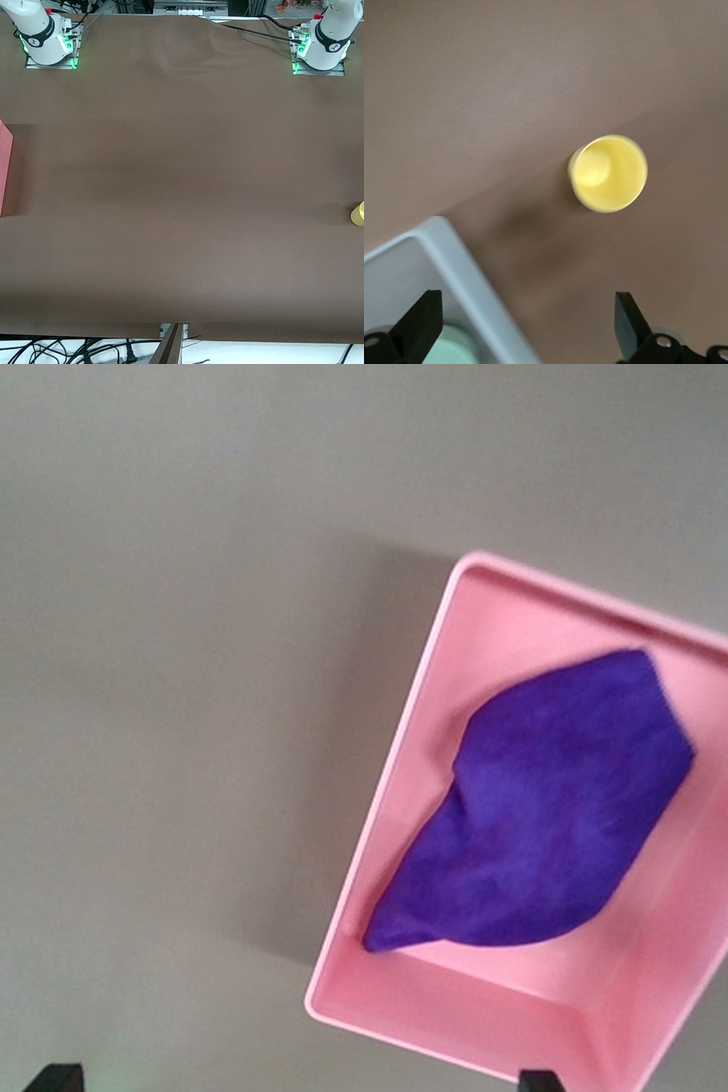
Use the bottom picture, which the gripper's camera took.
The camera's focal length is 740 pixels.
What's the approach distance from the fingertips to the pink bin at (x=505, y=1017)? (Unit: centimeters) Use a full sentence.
Along the gripper's pointing direction, the pink bin at (x=505, y=1017) lies ahead of the fingertips by 38.7 centimeters.
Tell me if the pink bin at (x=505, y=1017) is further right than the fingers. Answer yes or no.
yes
